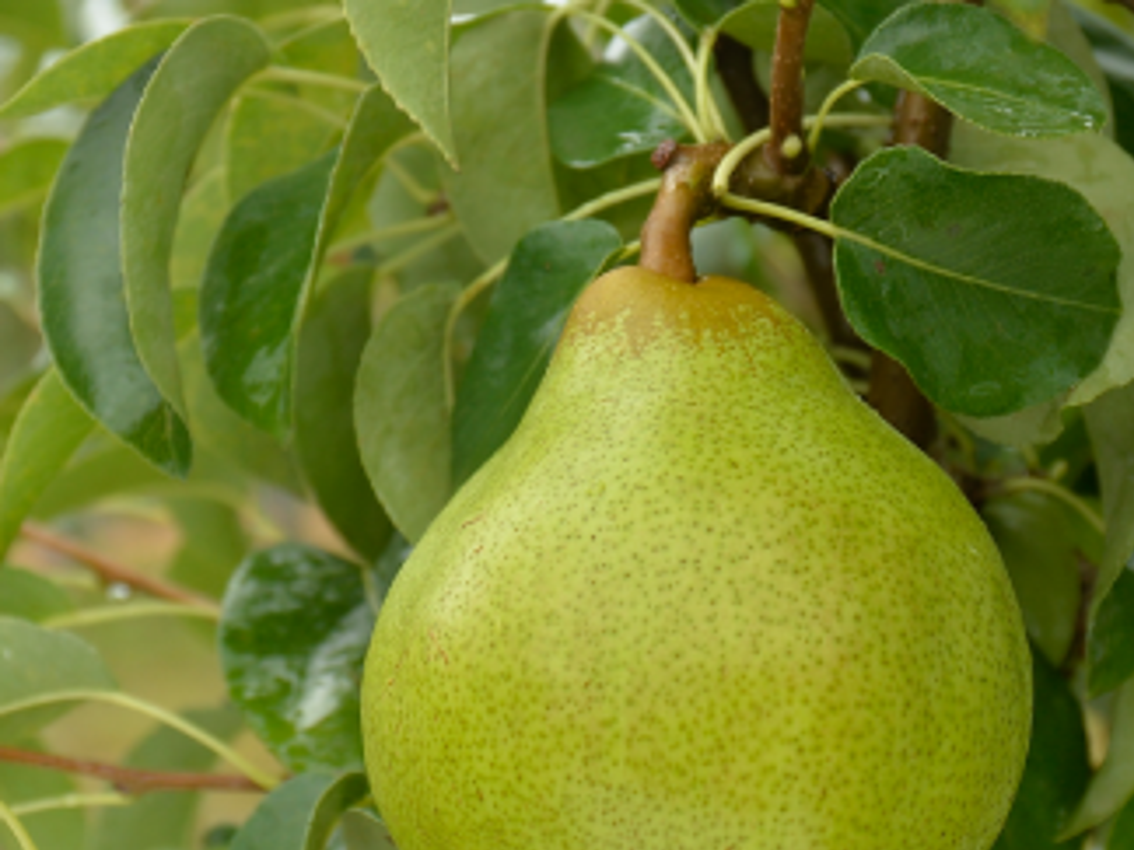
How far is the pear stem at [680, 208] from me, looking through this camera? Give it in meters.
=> 0.302 metres.
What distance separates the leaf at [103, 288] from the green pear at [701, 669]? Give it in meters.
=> 0.114 metres
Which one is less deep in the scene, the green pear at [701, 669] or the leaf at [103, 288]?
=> The green pear, by the look of it.
